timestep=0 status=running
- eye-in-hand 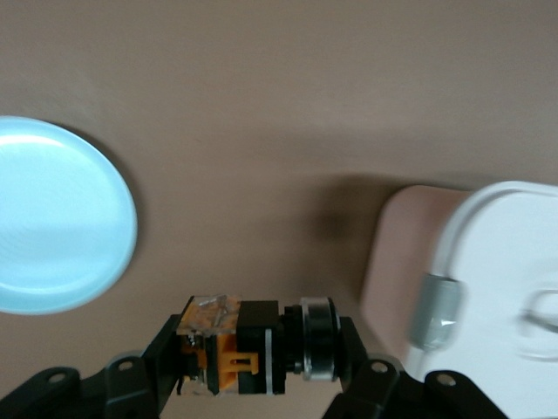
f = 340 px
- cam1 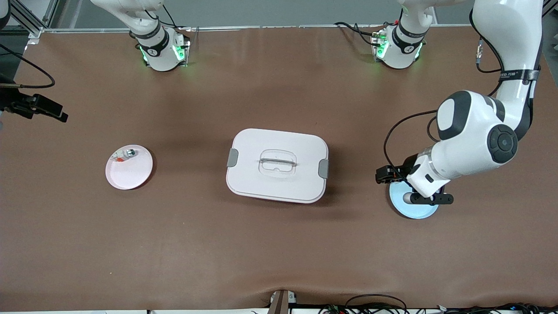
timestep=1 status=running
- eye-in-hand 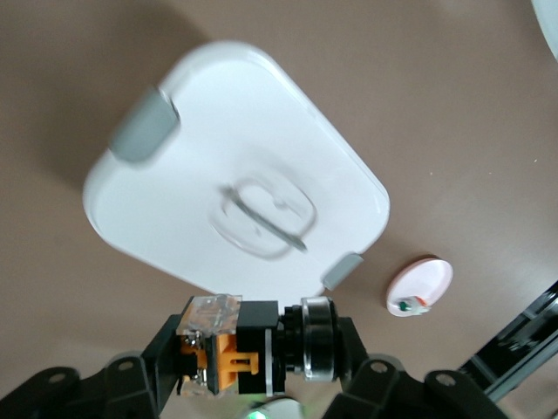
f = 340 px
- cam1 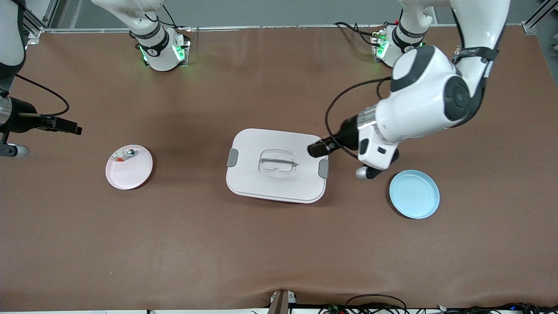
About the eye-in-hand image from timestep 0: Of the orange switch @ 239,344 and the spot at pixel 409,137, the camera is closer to the orange switch @ 239,344.
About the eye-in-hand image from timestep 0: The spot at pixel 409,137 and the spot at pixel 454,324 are 8.9 inches apart.
